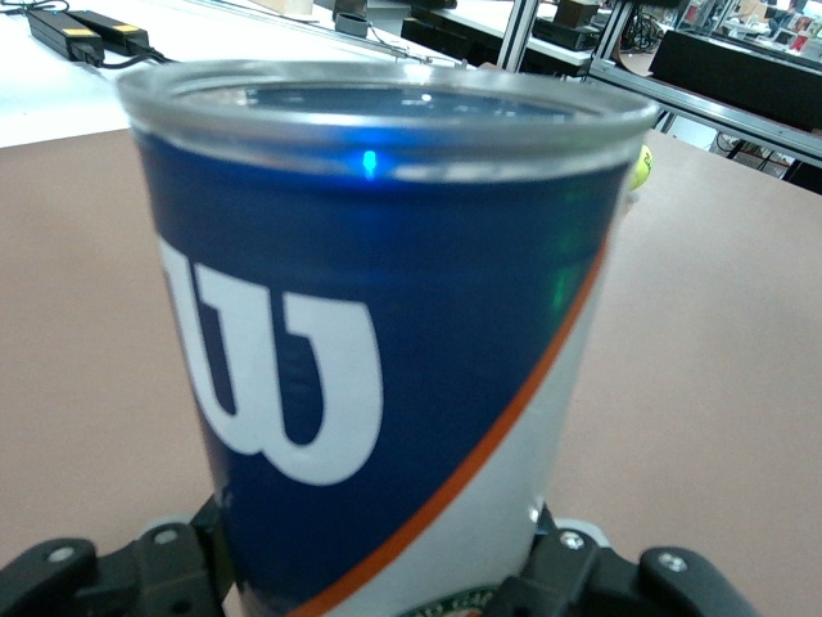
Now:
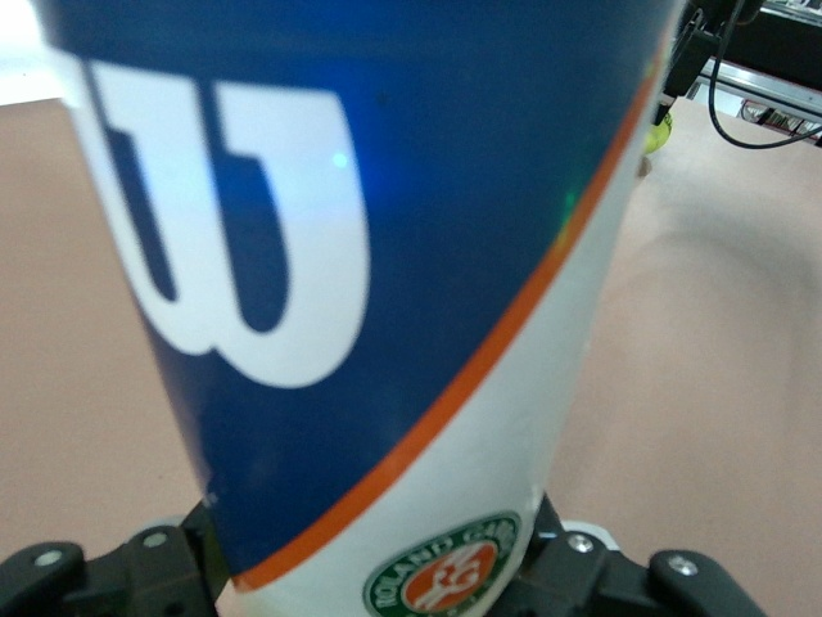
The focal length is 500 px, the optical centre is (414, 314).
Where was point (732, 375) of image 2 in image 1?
[711, 415]
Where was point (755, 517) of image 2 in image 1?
[734, 556]
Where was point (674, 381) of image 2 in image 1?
[657, 421]
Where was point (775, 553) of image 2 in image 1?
[753, 591]
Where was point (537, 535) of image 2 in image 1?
on the gripper
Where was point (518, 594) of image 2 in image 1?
on the gripper
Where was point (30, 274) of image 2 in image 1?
[39, 323]
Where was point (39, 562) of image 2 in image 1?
on the gripper
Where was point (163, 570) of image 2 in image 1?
on the gripper
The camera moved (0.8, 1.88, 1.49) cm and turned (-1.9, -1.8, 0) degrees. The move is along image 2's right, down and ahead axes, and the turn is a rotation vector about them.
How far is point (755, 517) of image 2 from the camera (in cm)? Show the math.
Same point in image 1: (734, 556)
Lens distortion: small
Corrected for the turn = (734, 556) rotated by (1.9, 1.8, 0) degrees = (751, 541)
Shift in y = 541 - 517 = 24 px
Pixels from centre = 541 - 314 = 227 px
Depth = (focal length * move down - pixels from centre * move ahead) / shift = (500 * 1.88 - 227 * 1.49) / 24 = (940 - 338.23) / 24 = 601.77 / 24 = 25.1 cm
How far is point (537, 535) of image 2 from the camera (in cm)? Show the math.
Same point in image 1: it moves with the camera, so can't triangulate
Depth by eye ~ 11.7 cm
